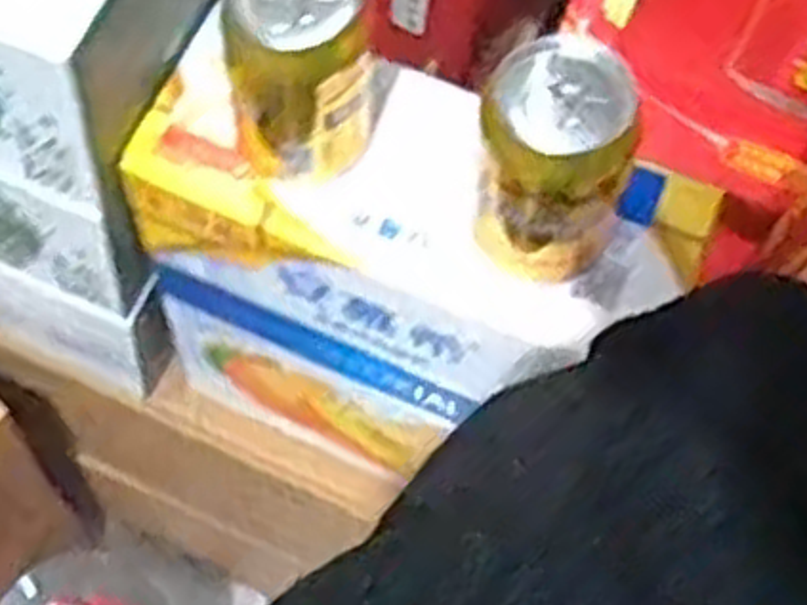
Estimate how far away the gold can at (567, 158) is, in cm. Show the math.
Edge pixels: (562, 32), (553, 283)
Real size ~ 10.5 cm
Apparent size = sqrt((562 - 553)**2 + (283 - 32)**2) = 251 px
Focal length ~ 1310 px
Distance from the camera = focal length * real size / apparent size = 1310 * 10.5 / 251 = 54.8 cm
